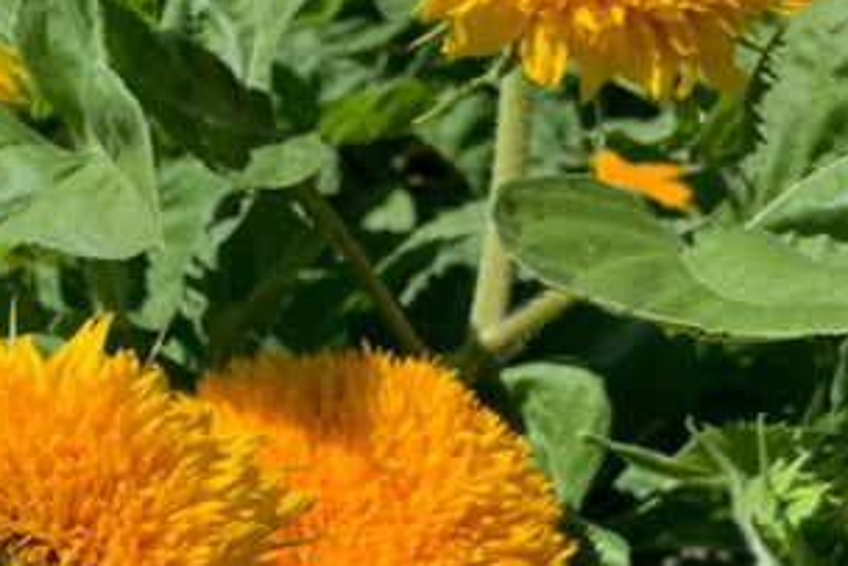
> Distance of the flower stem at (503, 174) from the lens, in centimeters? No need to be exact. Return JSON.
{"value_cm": 78}
